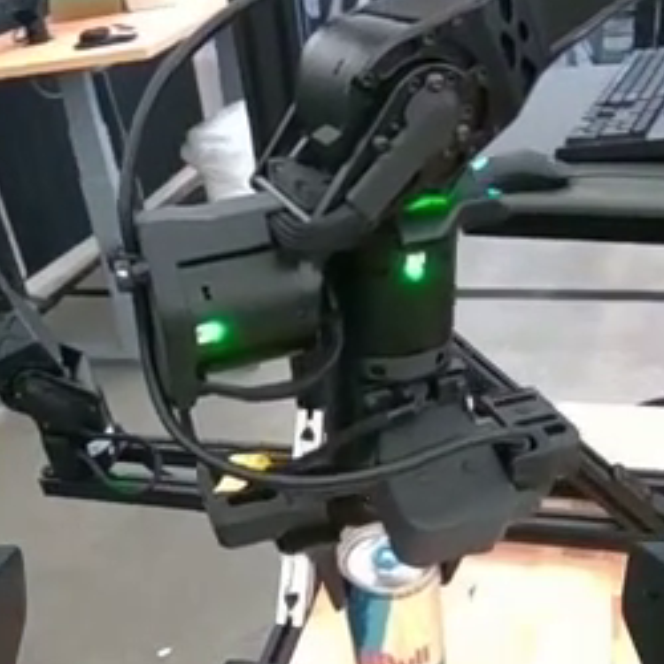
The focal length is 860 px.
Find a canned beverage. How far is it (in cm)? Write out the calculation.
Pixel: (394, 590)
Edge pixels: (353, 643), (442, 629)
Span in pixels = √((442 - 353)² + (643 - 629)²) = 90 px
Physical span ≈ 4.9 cm
Distance = focal length · physical span / span in pixels = 860 · 4.9 / 90 = 46.8 cm
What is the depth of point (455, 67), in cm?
30.2
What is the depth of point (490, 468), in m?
0.363
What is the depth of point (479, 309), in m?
2.697
